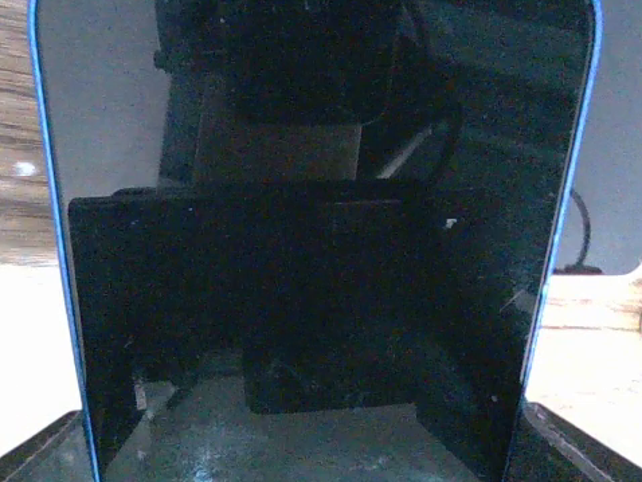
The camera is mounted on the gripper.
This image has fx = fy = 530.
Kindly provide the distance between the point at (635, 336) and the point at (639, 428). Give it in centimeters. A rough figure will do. 6
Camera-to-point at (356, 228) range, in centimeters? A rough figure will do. 7
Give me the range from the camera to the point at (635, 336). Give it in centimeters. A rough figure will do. 24
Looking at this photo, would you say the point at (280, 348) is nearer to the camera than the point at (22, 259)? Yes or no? yes
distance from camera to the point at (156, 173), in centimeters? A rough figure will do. 7
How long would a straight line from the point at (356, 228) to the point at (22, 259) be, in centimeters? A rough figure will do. 9
